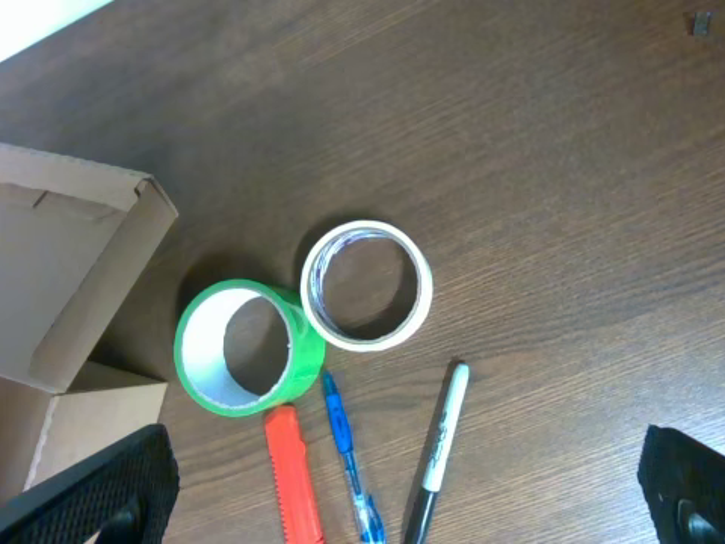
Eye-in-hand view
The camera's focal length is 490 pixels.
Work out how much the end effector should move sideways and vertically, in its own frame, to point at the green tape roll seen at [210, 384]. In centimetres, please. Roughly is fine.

You'd move 14 centimetres left and 14 centimetres down.

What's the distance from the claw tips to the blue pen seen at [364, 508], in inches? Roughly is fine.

11 inches.

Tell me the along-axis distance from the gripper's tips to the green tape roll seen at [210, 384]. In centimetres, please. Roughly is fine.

Roughly 20 centimetres ahead of the tips.

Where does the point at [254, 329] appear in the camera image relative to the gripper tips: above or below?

In the camera image, the point at [254, 329] is above the gripper tips.

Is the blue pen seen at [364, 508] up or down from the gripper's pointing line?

You'd move down.

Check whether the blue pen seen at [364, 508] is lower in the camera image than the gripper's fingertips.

Yes.

